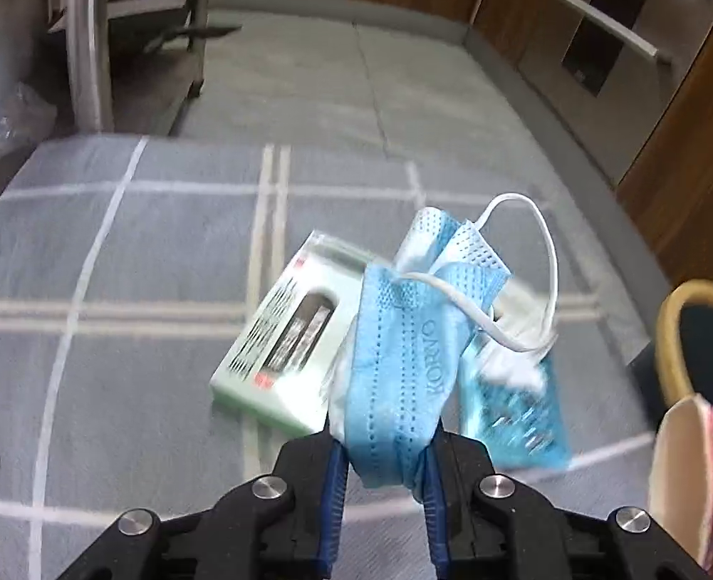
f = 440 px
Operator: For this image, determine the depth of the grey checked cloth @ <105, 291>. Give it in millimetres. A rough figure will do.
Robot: ~243 millimeters
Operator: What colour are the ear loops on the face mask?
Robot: White
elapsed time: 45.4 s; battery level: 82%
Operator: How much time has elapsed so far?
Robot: 45.4 seconds have elapsed.
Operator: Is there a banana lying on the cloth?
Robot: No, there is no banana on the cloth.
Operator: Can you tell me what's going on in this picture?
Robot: A black two-fingered gripper is holding a folded face mask above a checked cloth with a small box and a shiny packet on it.
